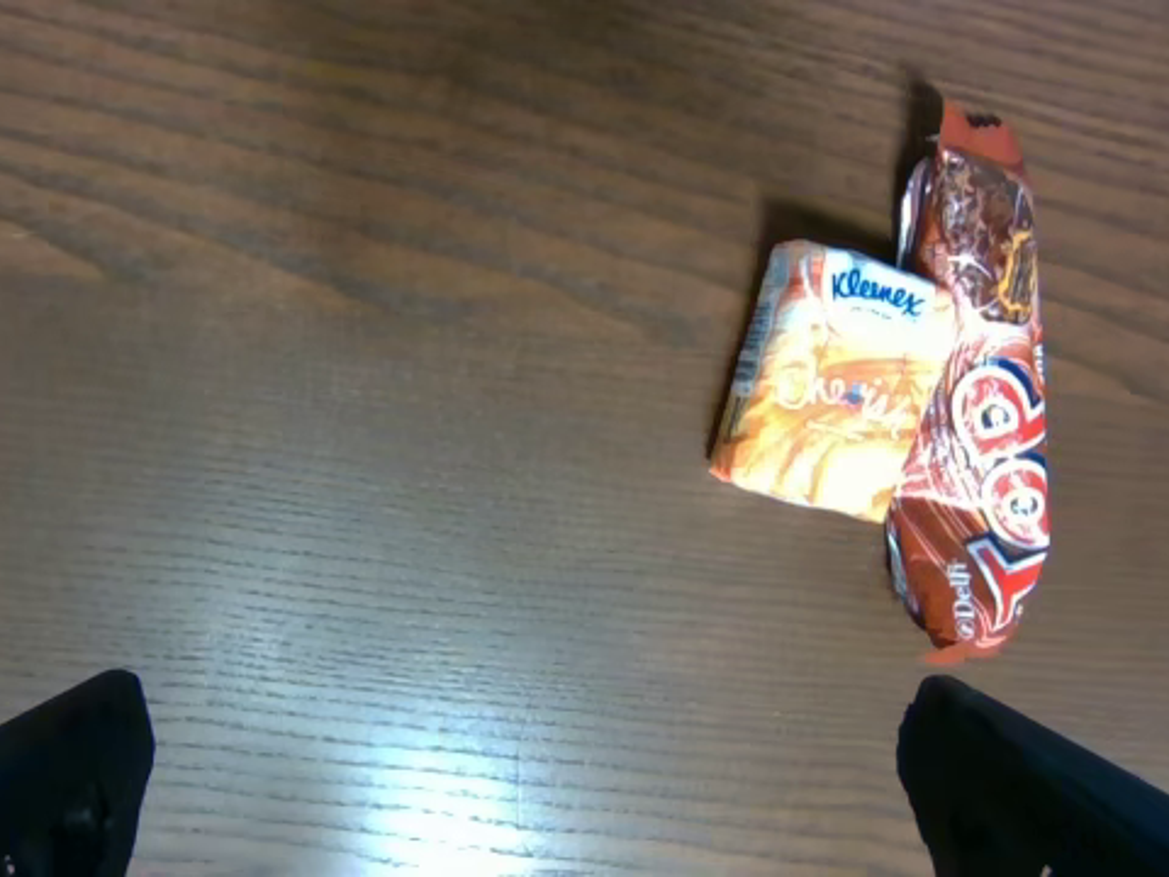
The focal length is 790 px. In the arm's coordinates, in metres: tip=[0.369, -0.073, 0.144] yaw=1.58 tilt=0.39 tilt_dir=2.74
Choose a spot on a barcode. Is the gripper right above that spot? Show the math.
Barcode: at (746, 373)
Going straight down, the gripper lands at: (440, 498)
Error right in the picture ≈ 0.090 m
Error up in the picture ≈ 0.039 m
Picture right, in the arm's axes = (cos(yaw), sin(yaw)) = (cos(1.58), sin(1.58)) = (-0.009, 1.000)
Picture up, in the arm's axes = (-sin(yaw), cos(yaw)) = (-1.000, -0.009)
Move = error right * picture right + error up * picture up = 0.090 * (-0.009, 1.000) + 0.039 * (-1.000, -0.009) = (-0.040, 0.090) m
New position = tip + move = (0.369, -0.073) + (-0.040, 0.090) = (0.329, 0.017) m
Length of the move = sqrt((-0.040)^2 + 0.090^2) = 0.098 m
Lined up (within 0.02 m)? 0.098 >= 0.02, so no
